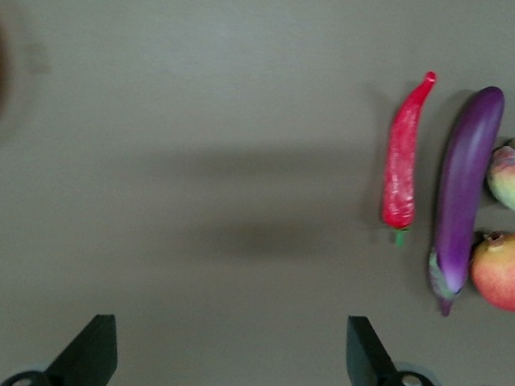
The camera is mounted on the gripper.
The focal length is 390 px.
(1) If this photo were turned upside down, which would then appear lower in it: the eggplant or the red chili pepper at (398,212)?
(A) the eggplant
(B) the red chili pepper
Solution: A
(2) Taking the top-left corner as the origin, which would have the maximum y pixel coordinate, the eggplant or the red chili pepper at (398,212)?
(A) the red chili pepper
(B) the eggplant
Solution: A
